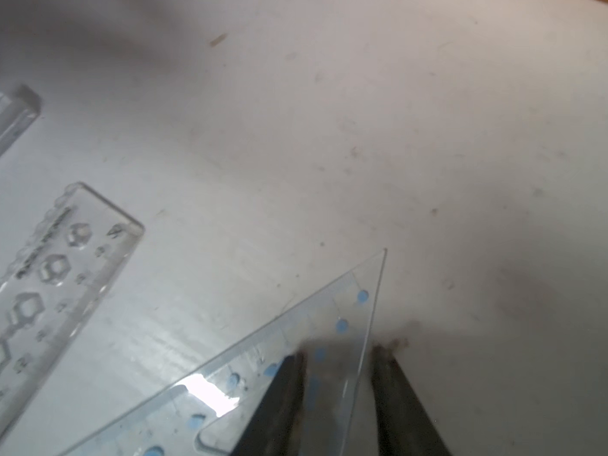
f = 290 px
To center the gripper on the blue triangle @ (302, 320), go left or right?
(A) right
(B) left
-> B
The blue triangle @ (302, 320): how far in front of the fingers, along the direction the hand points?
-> 0.9 centimetres.
